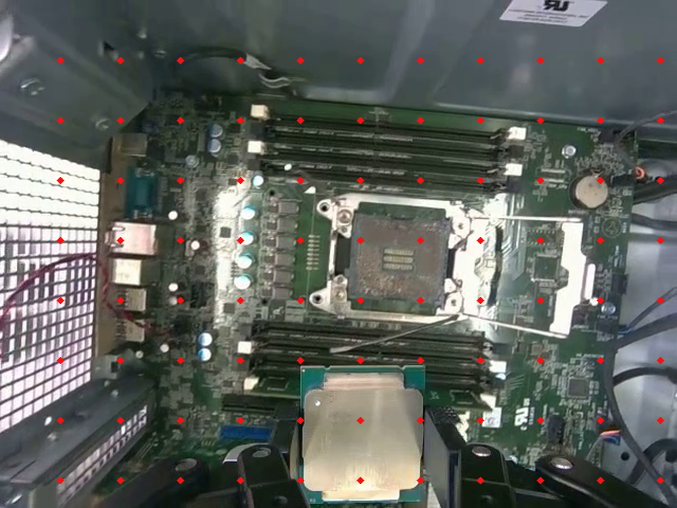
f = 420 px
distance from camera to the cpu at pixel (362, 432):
144 millimeters.
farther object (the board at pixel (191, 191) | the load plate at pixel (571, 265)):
The board.
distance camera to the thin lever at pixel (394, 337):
259 millimeters.
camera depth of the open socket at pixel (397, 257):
256 millimeters.
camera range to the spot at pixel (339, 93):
249 millimeters.
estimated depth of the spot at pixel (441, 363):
260 millimeters.
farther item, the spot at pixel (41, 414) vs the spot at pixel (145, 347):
The spot at pixel (145, 347).
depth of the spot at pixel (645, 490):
266 millimeters.
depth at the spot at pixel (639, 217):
271 millimeters.
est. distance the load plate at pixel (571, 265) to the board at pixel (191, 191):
218 millimeters.
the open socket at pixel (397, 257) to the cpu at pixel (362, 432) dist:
130 millimeters.
